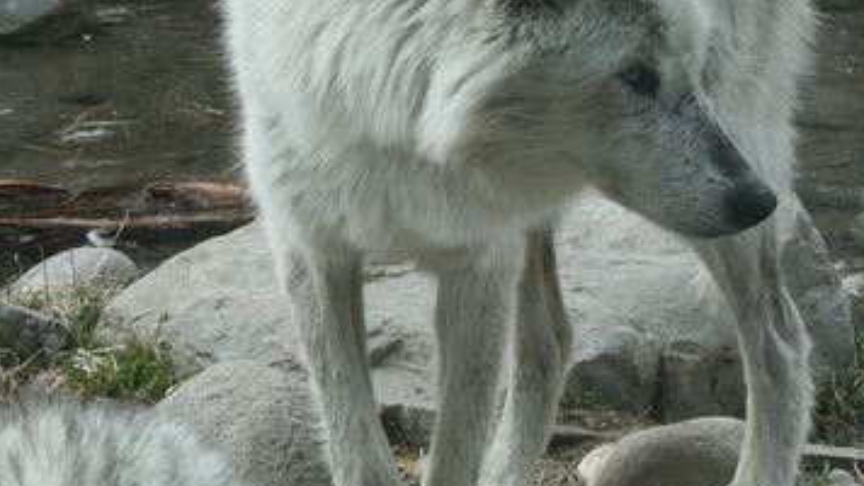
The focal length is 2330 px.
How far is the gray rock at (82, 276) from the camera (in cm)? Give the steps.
Edge pixels: (8, 290), (138, 266)
True span ≈ 39.0 cm
Span in pixels = sqrt((138 - 8)^2 + (290 - 266)^2) = 132 px
Depth = focal length * true span / span in pixels = 2330 * 39.0 / 132 = 688.4 cm
